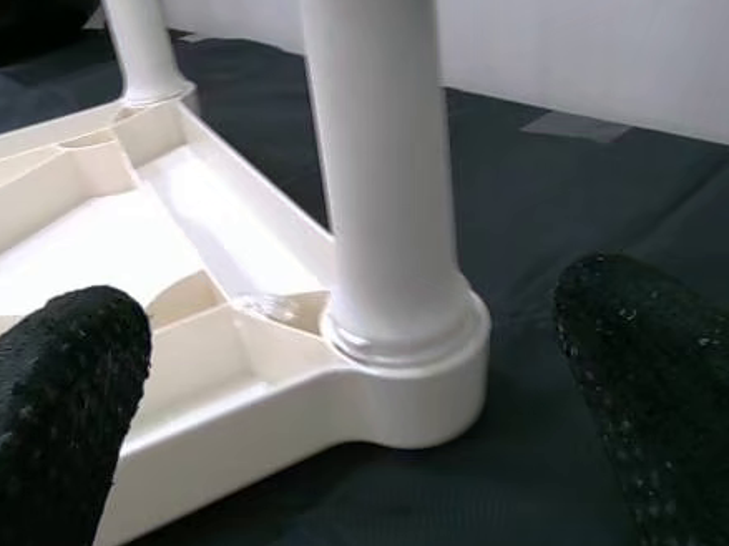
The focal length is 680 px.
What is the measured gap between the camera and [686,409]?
2.88 inches

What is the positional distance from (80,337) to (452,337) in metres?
0.16

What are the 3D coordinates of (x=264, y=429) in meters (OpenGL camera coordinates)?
(-0.033, -0.051, -0.219)

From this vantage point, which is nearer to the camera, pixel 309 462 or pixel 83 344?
pixel 83 344

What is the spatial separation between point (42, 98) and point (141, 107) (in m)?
0.27

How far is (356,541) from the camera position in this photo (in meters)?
0.21

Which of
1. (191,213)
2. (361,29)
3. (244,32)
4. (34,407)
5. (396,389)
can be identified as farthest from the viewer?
(244,32)

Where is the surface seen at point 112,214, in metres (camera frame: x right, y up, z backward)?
(-0.148, 0.034, -0.382)

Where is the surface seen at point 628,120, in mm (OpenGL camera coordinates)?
(181, 106, -478)

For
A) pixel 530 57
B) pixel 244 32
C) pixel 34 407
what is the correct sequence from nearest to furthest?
pixel 34 407 < pixel 530 57 < pixel 244 32

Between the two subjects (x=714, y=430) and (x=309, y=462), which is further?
(x=309, y=462)

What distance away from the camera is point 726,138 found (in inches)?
17.29

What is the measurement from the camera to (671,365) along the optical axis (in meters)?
0.07

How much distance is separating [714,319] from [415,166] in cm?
12.4

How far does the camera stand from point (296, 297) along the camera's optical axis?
25.6 centimetres

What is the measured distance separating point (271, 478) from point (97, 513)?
16.1 cm

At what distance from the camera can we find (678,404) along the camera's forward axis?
7.4 cm

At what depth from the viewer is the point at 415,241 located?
206mm

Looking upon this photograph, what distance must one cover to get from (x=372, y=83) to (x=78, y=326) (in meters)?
0.12

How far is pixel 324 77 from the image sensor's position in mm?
183

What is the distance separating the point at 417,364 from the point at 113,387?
145 millimetres

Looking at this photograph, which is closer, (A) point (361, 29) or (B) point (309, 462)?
(A) point (361, 29)

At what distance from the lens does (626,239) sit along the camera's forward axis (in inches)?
13.24
